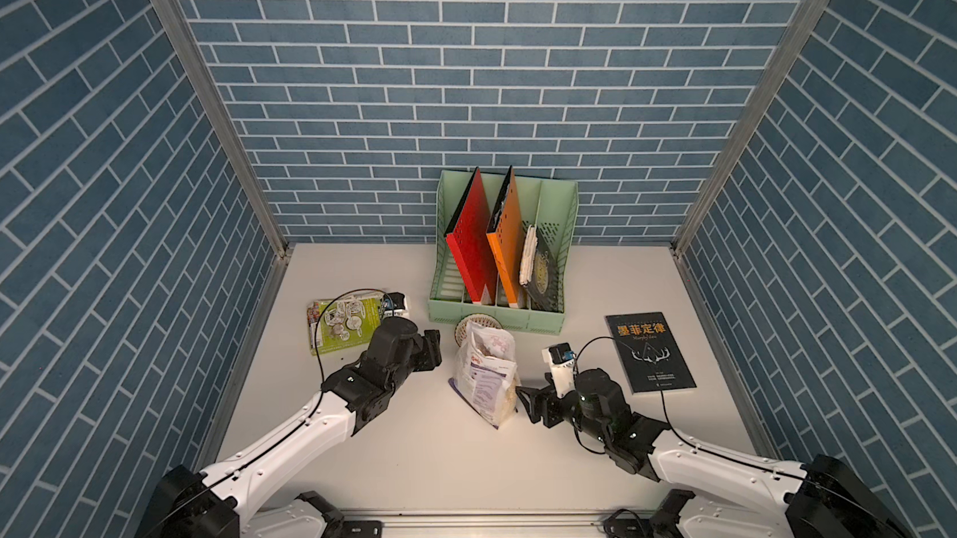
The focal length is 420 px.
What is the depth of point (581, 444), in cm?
75.6
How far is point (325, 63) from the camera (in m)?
0.870
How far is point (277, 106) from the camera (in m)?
0.943
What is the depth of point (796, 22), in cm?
80.8
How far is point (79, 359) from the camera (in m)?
0.607
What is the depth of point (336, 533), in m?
0.664
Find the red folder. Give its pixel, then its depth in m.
(470, 242), 0.876 m
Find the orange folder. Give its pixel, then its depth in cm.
(508, 242), 93.5 cm
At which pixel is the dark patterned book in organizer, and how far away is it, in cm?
(545, 288), 101.6 cm
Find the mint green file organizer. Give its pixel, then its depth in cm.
(552, 203), 105.0 cm
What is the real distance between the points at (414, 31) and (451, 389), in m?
0.746
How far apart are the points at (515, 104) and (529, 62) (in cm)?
9.3
